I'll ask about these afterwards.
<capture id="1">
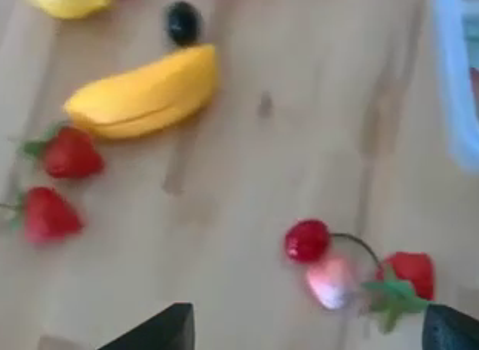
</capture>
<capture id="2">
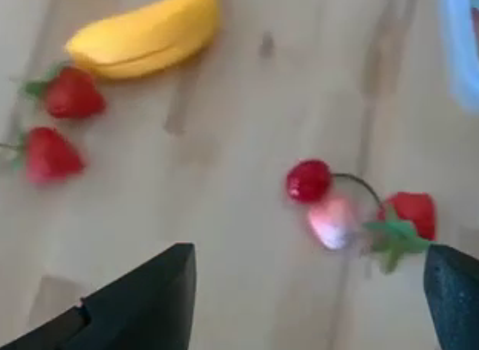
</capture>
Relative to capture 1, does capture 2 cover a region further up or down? down
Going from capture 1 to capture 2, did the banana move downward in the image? no
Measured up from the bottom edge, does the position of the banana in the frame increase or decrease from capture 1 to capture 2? increase
